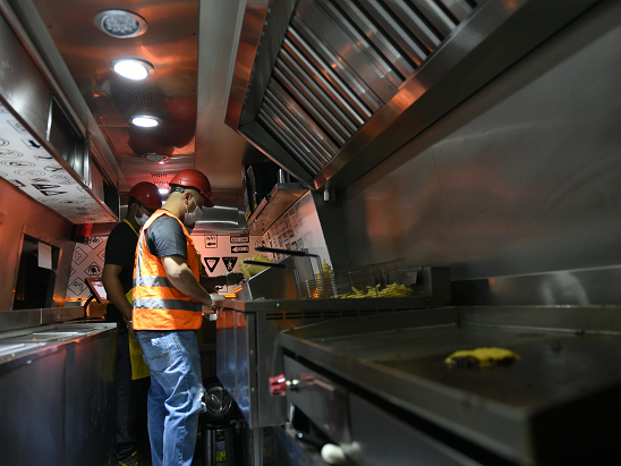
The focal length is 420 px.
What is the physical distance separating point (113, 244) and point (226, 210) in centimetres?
254

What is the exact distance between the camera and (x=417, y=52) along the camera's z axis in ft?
5.15

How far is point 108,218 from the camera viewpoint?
4.25 meters

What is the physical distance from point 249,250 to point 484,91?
440 centimetres

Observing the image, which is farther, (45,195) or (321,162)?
(45,195)

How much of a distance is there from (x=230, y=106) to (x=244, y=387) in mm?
1610

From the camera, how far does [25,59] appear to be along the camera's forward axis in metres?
2.13

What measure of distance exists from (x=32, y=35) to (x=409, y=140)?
2043 mm

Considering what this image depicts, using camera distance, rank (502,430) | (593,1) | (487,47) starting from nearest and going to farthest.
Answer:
(502,430) < (593,1) < (487,47)

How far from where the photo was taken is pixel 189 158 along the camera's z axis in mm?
4047

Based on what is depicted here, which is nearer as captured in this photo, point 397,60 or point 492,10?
point 492,10

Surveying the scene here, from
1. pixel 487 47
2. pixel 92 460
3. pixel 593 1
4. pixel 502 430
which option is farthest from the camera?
pixel 92 460

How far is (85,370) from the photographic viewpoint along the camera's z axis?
219 cm

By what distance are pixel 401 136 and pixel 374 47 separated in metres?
0.50

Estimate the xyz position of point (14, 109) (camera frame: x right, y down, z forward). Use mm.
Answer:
(-1333, -556, 1894)

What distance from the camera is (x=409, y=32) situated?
1.56m

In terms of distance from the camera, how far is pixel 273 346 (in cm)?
159

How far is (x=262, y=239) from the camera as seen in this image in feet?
17.5

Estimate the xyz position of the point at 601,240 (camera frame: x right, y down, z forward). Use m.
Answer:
(0.84, 0.02, 1.22)

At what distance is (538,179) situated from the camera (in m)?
1.41

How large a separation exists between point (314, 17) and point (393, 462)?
66.6 inches

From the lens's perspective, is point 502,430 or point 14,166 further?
point 14,166

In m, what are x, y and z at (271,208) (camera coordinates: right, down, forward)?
(-0.34, -0.21, 3.62)
